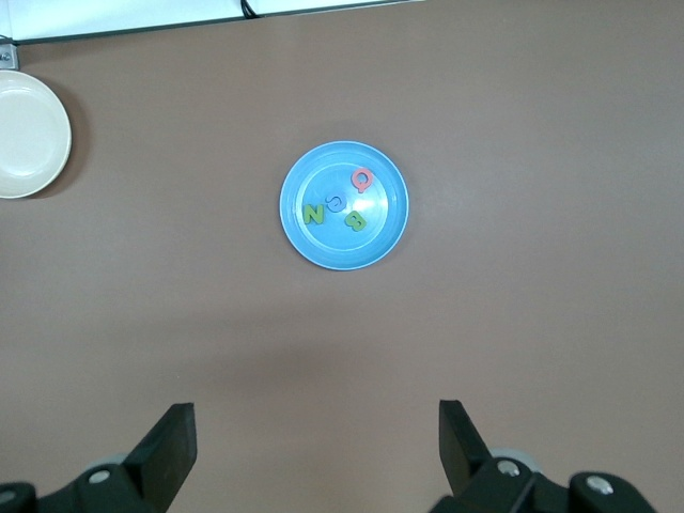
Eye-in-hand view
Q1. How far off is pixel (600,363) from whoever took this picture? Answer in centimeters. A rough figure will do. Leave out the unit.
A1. 65

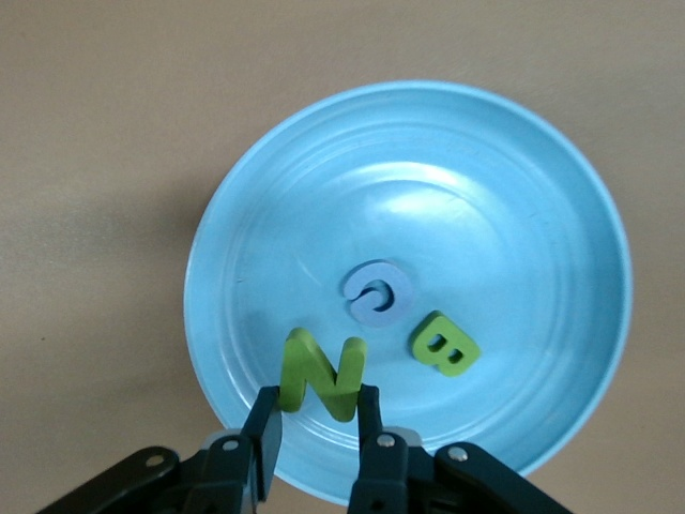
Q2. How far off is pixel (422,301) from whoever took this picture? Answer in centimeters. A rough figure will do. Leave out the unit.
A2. 20

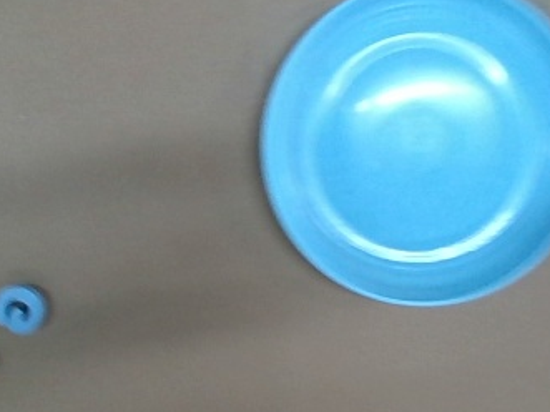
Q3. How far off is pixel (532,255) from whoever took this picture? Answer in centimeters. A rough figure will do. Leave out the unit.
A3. 39

